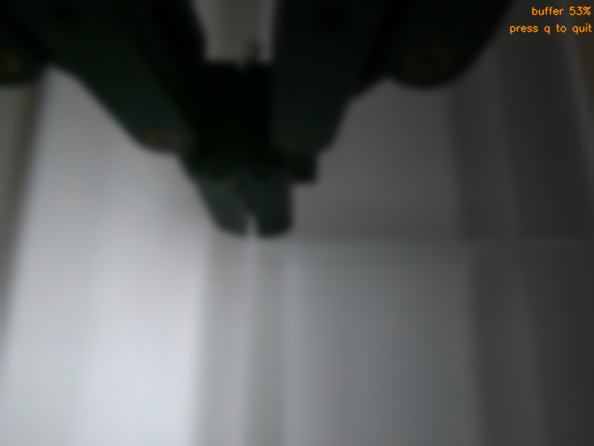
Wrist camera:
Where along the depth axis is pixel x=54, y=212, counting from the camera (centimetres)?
approximately 17.6 cm
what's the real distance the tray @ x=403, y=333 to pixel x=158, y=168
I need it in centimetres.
approximately 13.1 cm
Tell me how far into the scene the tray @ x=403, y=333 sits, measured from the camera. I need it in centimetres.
approximately 17.4 cm
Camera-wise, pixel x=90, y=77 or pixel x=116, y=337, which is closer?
pixel x=90, y=77
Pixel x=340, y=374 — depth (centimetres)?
approximately 17.0 cm
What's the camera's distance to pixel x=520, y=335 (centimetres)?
approximately 17.5 cm
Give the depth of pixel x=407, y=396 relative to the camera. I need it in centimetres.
approximately 17.0 cm
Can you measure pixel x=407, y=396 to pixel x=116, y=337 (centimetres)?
approximately 12.6 cm
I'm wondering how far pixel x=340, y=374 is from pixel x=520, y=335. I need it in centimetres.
approximately 8.0 cm
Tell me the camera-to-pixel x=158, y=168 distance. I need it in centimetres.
approximately 18.2 cm
